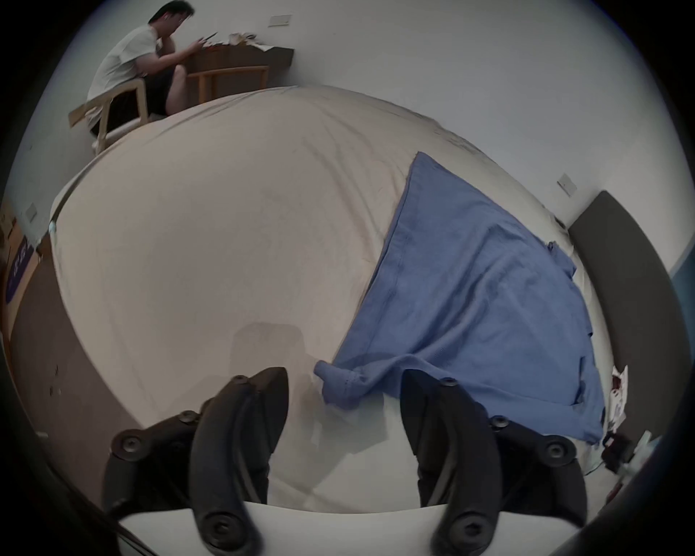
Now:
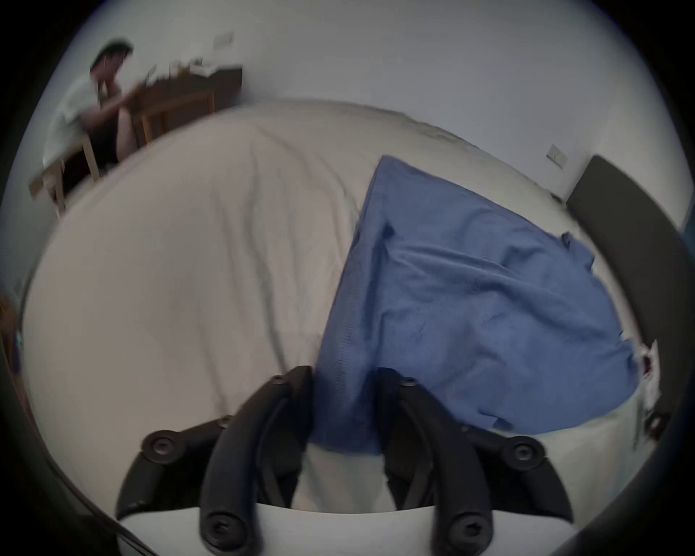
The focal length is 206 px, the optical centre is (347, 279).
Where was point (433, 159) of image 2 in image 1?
[453, 161]
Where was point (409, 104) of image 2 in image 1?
[440, 114]
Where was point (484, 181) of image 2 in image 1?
[490, 184]
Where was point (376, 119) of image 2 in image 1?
[413, 124]
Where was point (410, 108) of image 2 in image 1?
[440, 117]
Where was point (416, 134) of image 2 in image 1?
[443, 141]
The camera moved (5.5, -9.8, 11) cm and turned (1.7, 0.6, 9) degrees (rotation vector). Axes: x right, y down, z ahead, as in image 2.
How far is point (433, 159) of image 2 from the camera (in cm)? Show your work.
Match in image 1: (453, 161)
Lens distortion: too large to triangulate
Estimated depth ~ 34.4 cm
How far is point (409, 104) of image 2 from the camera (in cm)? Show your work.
Match in image 1: (440, 114)
Lens distortion: too large to triangulate
Estimated depth ~ 78.9 cm
